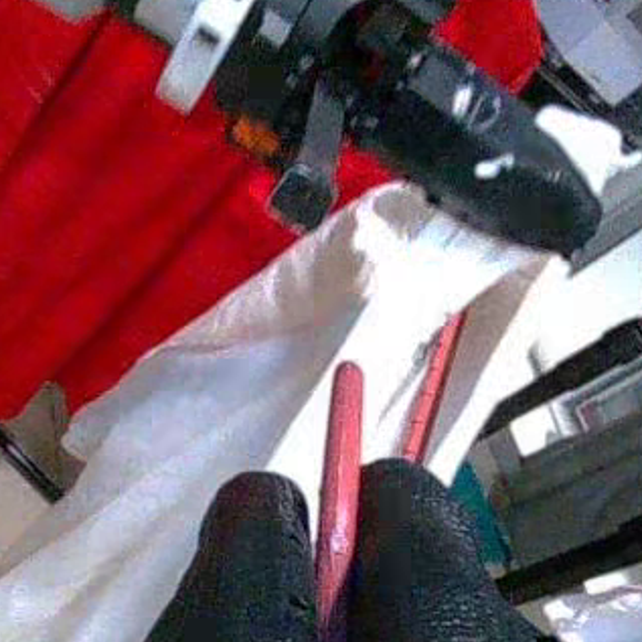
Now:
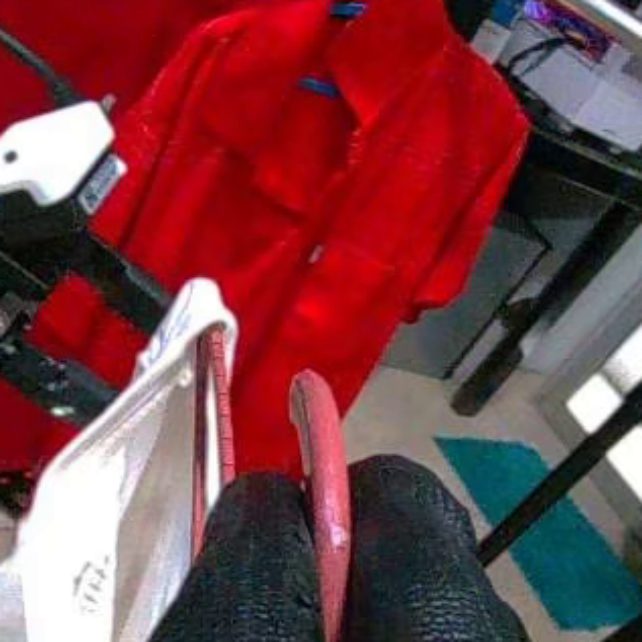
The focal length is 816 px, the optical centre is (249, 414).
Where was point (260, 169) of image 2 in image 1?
hidden
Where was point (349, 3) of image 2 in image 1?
out of view
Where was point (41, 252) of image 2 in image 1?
moved
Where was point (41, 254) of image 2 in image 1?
moved
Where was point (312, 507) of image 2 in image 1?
on the gripper
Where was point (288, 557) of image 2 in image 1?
on the gripper
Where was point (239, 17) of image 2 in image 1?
out of view
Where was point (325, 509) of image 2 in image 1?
on the gripper
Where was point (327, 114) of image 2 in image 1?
out of view
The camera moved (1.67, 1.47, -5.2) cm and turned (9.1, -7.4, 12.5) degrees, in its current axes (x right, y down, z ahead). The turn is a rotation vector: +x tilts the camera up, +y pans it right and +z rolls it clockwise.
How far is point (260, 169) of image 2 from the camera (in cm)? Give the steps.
Match in image 1: hidden, so can't triangulate
Depth: about 69.5 cm
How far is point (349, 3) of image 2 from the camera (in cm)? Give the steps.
Match in image 1: out of view, so can't triangulate
Depth: about 64.5 cm
